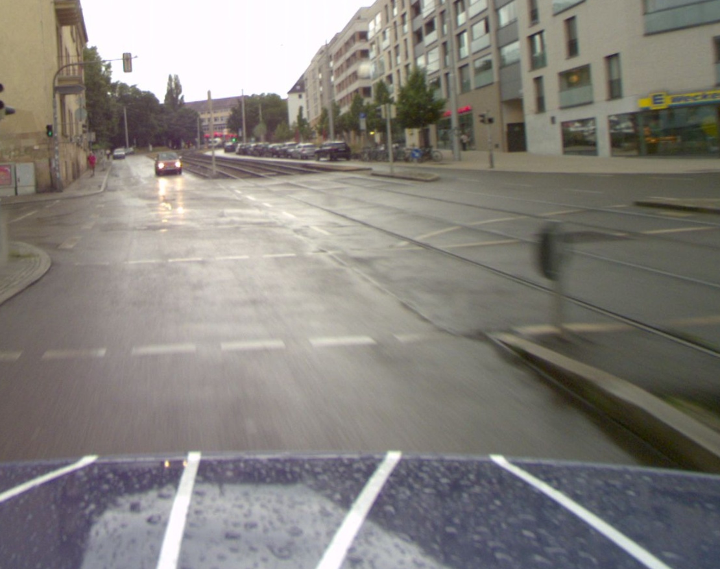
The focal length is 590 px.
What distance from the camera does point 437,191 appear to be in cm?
1643

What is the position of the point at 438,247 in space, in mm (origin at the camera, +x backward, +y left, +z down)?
(-8814, -958, -560)

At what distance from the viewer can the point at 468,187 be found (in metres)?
16.8

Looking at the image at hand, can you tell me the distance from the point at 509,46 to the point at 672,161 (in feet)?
75.6

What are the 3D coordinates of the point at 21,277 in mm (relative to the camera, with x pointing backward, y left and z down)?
(-7506, 4701, 7)

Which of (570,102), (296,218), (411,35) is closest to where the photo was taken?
(296,218)

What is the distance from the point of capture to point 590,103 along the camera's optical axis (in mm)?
36625

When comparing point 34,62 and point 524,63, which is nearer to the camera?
point 34,62

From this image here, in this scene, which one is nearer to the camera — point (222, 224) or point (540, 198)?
point (222, 224)

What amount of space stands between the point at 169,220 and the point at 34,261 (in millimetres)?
5828

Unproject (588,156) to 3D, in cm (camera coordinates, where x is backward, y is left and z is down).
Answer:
(-3014, -985, -608)

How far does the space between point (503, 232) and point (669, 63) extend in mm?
27138

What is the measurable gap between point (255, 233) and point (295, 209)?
153 inches

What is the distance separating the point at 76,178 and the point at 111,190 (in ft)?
27.6

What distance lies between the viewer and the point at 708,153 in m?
29.0

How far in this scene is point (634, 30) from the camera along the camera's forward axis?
32.2 meters

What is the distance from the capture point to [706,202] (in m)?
12.1

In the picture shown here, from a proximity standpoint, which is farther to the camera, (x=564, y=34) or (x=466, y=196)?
(x=564, y=34)

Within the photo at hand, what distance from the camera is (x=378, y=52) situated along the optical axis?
78.3m

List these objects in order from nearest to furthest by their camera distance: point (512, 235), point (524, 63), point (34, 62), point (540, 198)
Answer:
point (512, 235) → point (540, 198) → point (34, 62) → point (524, 63)

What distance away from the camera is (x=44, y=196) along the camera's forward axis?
71.1 feet

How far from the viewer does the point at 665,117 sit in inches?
3055

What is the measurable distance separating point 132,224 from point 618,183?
40.2ft
